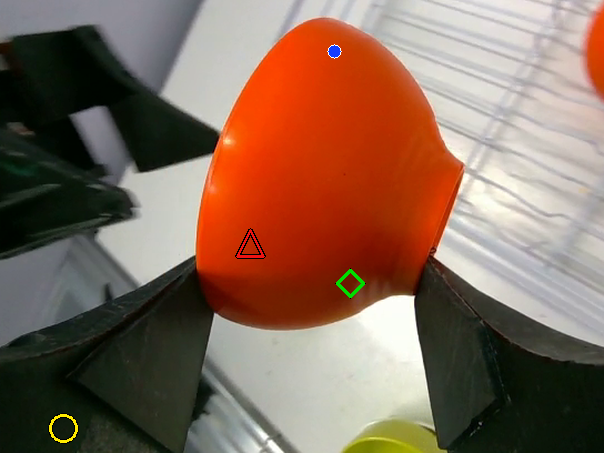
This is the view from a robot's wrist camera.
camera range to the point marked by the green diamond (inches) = 5
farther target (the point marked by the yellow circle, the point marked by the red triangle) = point marked by the red triangle
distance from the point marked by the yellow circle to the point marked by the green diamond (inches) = 3
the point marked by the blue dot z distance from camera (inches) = 5
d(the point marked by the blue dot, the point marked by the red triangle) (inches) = 2
